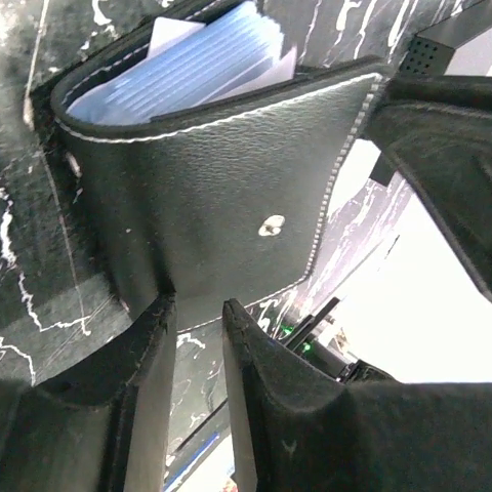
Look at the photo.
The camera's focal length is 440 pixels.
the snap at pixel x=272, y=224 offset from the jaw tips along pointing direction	1.3 cm.
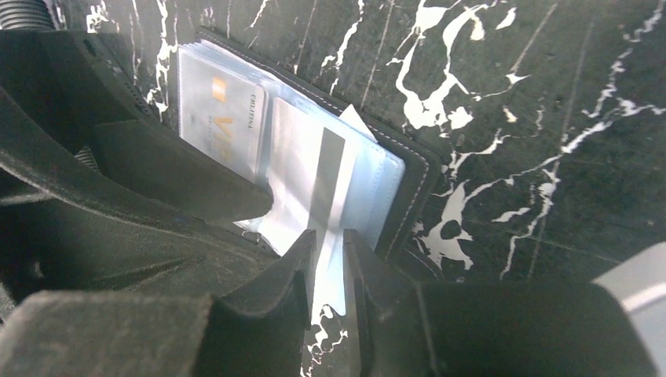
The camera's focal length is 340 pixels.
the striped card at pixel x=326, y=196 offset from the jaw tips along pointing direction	1.7 cm.
